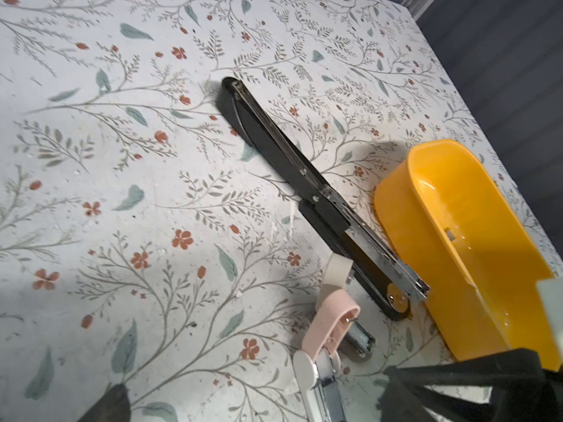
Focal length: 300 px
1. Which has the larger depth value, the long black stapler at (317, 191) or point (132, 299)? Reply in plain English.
The long black stapler at (317, 191), by depth.
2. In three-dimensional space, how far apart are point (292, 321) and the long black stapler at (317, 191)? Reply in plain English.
Around 117 mm.
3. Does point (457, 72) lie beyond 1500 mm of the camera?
nope
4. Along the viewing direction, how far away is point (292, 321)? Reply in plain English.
It's 256 mm away.
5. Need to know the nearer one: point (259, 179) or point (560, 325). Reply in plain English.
Point (560, 325) sits closer.
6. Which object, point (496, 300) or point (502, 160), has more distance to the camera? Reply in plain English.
point (502, 160)
